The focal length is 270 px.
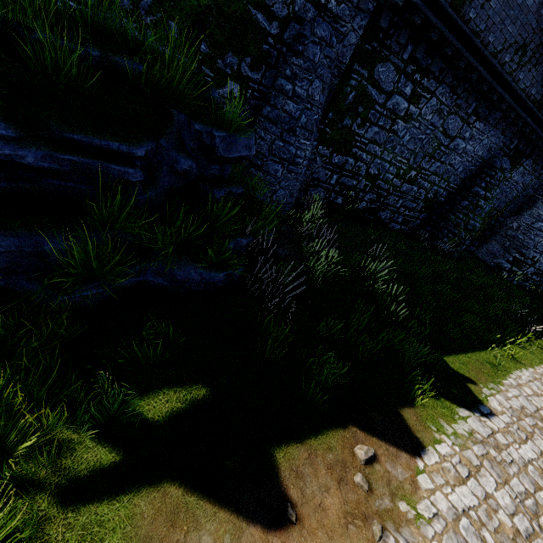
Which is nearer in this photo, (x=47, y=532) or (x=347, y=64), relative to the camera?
(x=47, y=532)

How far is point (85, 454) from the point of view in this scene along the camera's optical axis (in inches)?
119

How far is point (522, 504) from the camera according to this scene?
185 inches

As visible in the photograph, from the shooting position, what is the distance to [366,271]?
9.77m

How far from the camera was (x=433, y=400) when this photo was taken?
605cm

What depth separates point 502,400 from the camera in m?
6.95

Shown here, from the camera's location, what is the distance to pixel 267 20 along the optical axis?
7.89 meters

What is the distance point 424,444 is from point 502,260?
20312 mm

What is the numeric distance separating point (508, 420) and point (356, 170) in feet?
34.2

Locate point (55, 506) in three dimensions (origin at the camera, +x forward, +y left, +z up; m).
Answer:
(2.64, 2.10, -2.29)

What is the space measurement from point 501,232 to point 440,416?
20494mm

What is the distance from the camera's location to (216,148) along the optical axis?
5703mm

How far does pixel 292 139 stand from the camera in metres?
9.10

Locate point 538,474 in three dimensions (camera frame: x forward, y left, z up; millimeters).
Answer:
(5418, -5325, -4055)

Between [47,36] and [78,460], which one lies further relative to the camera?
[47,36]

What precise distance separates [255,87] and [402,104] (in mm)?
6334

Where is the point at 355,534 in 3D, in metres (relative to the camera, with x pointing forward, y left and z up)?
(3.39, -1.04, -3.28)

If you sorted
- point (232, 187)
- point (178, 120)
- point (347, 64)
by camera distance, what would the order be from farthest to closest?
1. point (347, 64)
2. point (232, 187)
3. point (178, 120)

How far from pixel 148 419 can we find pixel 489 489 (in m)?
5.76

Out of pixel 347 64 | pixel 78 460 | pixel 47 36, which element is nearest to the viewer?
pixel 78 460

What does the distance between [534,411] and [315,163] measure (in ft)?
35.1

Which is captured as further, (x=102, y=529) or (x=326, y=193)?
(x=326, y=193)

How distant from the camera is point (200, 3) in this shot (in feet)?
23.6
